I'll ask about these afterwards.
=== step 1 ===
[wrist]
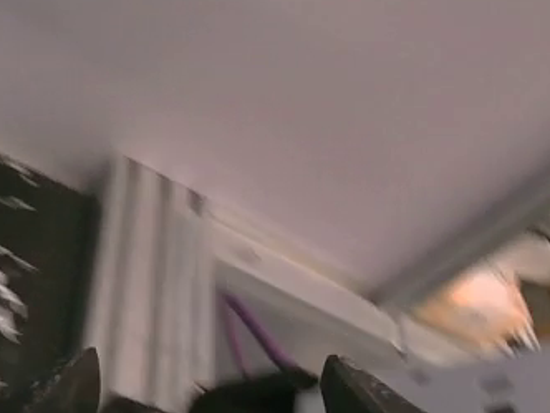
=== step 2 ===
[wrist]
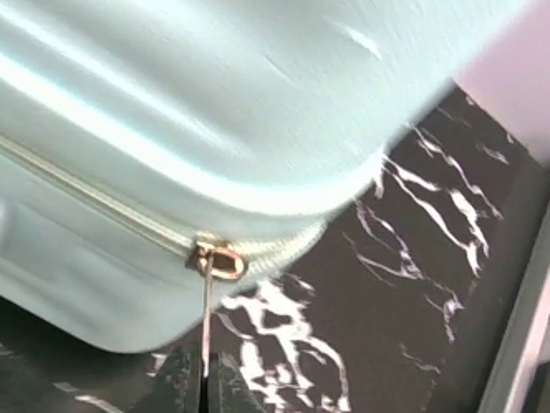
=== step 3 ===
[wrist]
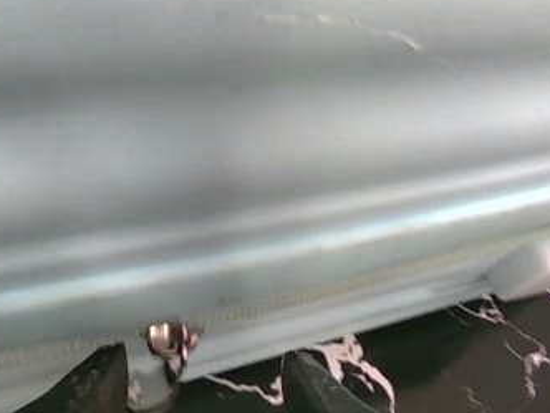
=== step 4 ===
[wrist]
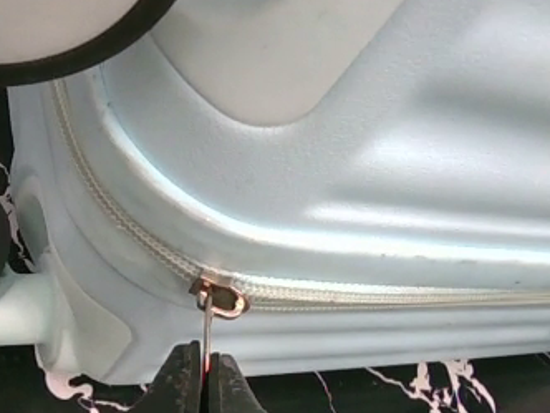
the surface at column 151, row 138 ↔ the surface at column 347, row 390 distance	20 centimeters
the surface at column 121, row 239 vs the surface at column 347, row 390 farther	the surface at column 347, row 390
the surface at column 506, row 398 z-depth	36 centimeters
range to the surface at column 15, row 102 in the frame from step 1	47 centimeters
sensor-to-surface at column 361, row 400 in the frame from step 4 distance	31 centimeters
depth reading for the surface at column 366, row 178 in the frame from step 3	12 centimeters
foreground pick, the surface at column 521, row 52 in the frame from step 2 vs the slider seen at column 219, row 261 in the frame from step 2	the slider seen at column 219, row 261 in the frame from step 2
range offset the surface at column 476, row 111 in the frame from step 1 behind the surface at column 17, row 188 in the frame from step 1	8 centimeters
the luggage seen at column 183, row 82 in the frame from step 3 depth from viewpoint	8 centimeters
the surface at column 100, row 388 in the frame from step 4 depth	25 centimeters
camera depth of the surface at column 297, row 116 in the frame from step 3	10 centimeters
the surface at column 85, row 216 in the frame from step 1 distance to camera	45 centimeters
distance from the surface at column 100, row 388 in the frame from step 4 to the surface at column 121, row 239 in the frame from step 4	10 centimeters
